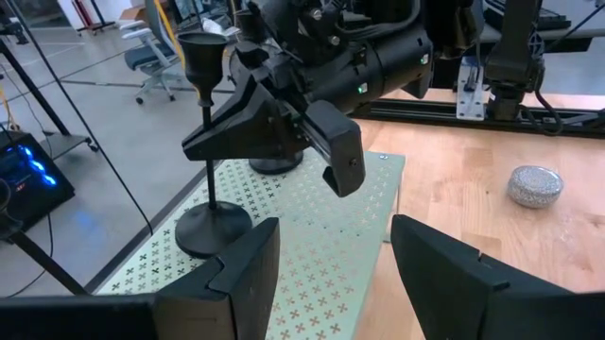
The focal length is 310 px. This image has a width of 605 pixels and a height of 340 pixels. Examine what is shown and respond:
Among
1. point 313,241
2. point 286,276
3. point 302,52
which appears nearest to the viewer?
point 302,52

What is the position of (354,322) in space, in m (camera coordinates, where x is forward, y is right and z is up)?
(0.216, 0.035, -0.106)

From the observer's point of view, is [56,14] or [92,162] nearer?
[92,162]

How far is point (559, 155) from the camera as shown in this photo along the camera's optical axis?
1.713ft

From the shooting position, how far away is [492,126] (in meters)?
0.600

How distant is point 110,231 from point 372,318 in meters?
1.854

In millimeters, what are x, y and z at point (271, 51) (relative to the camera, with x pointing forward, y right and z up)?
(258, -28, 103)

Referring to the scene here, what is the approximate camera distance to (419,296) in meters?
0.086

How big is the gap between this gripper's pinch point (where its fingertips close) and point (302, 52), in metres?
0.141

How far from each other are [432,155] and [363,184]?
0.301 metres

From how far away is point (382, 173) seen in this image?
0.337 meters

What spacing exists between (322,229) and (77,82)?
16.123 feet

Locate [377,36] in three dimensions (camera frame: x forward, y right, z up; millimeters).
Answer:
(229, 54, 103)

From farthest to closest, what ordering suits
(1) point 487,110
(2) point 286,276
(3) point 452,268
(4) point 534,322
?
(1) point 487,110
(2) point 286,276
(3) point 452,268
(4) point 534,322

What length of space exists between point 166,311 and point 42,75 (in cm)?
526.6

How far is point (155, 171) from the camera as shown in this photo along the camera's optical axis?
85.88 inches

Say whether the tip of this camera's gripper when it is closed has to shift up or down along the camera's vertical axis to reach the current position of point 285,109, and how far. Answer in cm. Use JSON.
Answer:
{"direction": "up", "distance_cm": 6.5}

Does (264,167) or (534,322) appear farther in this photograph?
(264,167)

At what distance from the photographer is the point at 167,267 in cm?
27.6

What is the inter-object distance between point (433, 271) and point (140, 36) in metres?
3.453

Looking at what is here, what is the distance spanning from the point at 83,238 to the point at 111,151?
0.977 metres

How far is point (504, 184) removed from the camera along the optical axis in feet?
1.595

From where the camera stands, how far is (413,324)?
340mm

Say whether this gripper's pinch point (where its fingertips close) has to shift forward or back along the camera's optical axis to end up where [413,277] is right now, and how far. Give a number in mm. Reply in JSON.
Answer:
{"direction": "back", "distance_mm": 20}

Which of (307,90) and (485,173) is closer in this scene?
(307,90)

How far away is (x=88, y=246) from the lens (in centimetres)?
168.4

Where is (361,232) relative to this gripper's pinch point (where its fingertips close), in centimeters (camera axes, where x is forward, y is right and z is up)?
(16.7, 4.1, -3.5)
